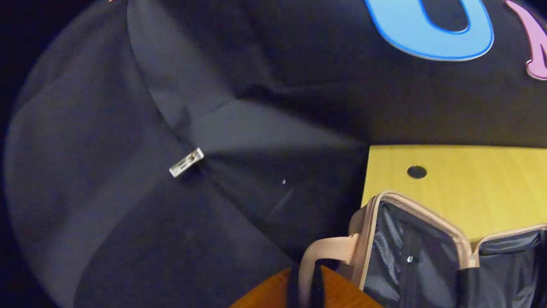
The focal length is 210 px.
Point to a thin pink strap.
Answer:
(326,250)

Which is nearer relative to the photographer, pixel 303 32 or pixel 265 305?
pixel 265 305

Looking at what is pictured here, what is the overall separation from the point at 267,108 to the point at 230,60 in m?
0.16

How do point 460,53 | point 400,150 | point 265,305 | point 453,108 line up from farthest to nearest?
point 400,150 > point 453,108 > point 460,53 > point 265,305

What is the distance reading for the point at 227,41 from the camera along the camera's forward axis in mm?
366

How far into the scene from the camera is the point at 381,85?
36.4 centimetres

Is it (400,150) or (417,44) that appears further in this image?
(400,150)

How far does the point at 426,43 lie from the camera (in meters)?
0.25

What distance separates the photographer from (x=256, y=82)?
1.416ft

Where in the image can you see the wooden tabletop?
(492, 181)

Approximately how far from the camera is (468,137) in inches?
13.97

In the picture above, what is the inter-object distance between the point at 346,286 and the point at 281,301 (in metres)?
0.04

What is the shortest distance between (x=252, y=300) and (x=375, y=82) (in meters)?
0.44

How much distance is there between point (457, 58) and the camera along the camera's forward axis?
0.771 feet

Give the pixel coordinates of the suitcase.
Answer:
(453,266)

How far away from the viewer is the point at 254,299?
0.08m

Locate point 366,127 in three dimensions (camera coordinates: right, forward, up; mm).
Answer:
(224, 469, 80)

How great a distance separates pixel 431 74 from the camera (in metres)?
0.29

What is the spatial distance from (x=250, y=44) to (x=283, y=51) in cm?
7.0

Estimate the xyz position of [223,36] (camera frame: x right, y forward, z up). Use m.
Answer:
(-0.119, 0.357, 0.282)
